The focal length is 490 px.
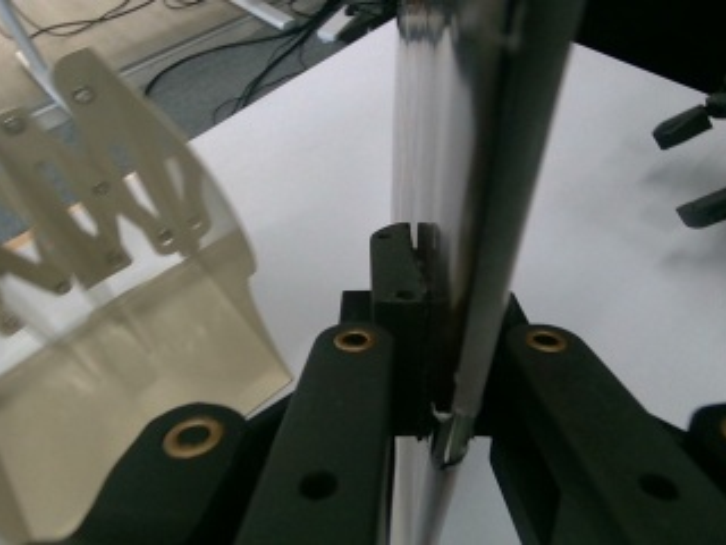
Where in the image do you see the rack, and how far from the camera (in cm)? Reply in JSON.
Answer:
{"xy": [134, 362], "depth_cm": 33.5}

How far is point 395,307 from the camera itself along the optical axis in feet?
0.277

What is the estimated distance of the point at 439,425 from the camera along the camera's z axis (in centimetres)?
7.9

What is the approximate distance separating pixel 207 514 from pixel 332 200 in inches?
14.66

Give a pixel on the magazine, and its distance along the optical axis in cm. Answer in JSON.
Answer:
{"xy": [477, 171], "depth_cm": 5.0}

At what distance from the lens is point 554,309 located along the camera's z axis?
1.120 ft

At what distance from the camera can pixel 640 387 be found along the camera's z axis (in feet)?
1.006

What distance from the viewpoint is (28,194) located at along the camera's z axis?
0.889 ft

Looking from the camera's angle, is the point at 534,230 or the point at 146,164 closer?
the point at 146,164

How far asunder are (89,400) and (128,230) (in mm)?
129

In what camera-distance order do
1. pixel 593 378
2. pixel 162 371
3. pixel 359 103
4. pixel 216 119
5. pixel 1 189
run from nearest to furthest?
pixel 593 378, pixel 1 189, pixel 162 371, pixel 359 103, pixel 216 119

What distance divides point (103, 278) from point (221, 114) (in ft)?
4.393

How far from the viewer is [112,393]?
1.057 ft

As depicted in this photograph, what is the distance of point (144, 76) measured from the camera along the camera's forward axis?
5.501 ft

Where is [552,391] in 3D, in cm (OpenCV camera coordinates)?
(2.5, 1.6, 6.5)

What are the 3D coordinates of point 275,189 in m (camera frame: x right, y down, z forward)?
(-0.074, -0.071, 0.424)

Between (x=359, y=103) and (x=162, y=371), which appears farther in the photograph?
(x=359, y=103)

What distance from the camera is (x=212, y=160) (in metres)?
0.446

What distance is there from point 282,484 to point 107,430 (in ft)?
1.003
